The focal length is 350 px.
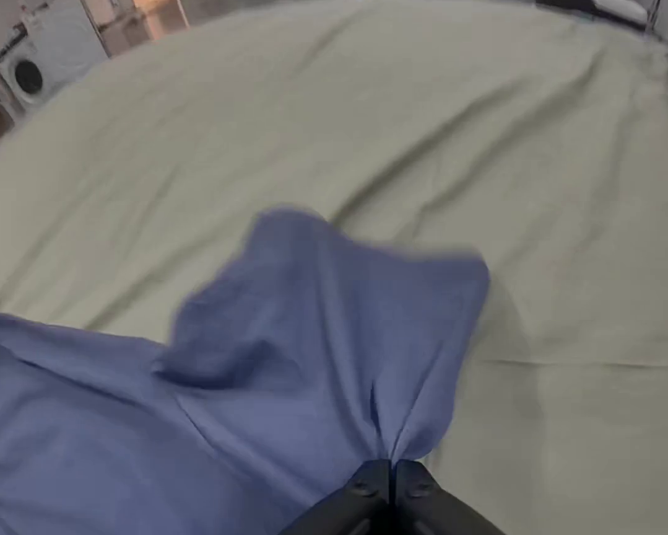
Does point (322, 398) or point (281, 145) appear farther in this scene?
point (281, 145)

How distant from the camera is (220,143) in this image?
1.111 feet

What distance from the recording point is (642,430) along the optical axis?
130 millimetres

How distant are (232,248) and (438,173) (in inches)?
6.41

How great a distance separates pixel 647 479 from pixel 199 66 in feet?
2.339

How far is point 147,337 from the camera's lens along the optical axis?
0.227 metres

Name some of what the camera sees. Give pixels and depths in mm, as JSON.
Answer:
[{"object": "blue shirt", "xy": [156, 424], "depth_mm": 169}]

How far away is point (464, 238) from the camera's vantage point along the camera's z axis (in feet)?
0.728

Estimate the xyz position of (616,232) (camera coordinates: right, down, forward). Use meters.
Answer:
(0.207, -0.035, 0.204)

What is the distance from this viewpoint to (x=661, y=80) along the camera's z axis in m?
0.342

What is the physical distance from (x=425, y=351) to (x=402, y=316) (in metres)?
0.021

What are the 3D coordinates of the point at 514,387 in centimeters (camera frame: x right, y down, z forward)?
(9.7, 6.3, 16.5)

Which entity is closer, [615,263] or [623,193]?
[615,263]

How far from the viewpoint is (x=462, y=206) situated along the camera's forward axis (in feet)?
0.778

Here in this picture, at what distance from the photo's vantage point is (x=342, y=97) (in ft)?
1.137

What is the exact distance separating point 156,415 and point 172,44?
0.813 metres

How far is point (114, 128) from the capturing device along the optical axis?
450 millimetres

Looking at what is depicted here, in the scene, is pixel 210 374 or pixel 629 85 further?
pixel 629 85
